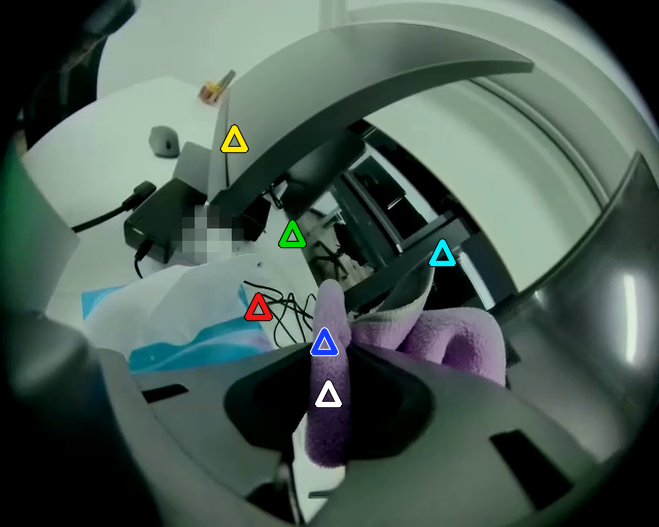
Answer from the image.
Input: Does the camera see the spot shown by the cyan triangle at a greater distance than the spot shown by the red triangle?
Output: yep
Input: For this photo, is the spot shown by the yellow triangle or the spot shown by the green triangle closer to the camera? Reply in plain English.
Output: The closer one is the spot shown by the yellow triangle.
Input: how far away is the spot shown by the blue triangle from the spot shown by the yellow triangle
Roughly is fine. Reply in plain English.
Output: roughly 0.17 metres
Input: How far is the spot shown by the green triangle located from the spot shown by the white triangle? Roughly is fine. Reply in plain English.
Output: They're about 0.35 metres apart.
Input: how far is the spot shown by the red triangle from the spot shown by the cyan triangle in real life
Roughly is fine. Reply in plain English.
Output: Just about 0.53 metres.
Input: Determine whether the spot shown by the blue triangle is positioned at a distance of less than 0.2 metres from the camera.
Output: yep
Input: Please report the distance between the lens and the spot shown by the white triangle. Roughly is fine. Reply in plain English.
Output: Maybe 0.08 metres.
